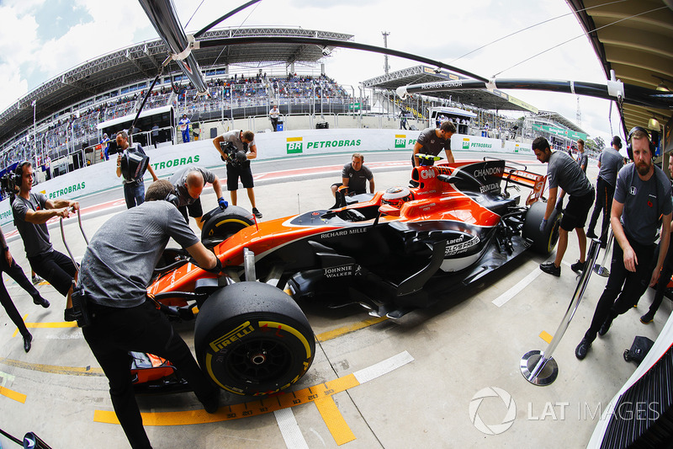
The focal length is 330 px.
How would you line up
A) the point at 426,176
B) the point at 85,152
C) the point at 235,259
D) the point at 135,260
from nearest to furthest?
the point at 135,260, the point at 235,259, the point at 426,176, the point at 85,152

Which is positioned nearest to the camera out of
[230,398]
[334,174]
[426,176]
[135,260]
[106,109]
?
[135,260]

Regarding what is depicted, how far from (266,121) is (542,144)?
59.2ft

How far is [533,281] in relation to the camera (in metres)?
4.21

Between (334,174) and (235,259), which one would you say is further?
(334,174)

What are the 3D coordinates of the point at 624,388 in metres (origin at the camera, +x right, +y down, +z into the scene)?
(1.70, 0.97, 1.94)

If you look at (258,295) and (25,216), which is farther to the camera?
(25,216)

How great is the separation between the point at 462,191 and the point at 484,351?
7.70 ft

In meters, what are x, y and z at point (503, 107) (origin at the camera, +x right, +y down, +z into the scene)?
(24.05, -16.84, 47.38)

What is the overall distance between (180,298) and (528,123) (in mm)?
49837

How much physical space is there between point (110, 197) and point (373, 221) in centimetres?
893

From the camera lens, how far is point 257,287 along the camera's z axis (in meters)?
2.32

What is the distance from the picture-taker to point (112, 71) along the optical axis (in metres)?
26.3

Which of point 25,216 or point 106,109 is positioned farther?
point 106,109

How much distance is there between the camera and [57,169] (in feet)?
40.6

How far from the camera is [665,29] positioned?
18.1 ft

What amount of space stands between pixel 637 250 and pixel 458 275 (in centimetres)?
160

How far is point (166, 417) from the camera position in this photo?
93.3 inches

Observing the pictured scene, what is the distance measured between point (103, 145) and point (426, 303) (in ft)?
50.6

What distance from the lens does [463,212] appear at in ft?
13.7

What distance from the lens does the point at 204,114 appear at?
19484mm

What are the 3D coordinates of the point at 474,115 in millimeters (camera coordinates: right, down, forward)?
(14123, -11143, 33781)

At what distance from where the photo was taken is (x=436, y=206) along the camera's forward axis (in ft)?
13.5
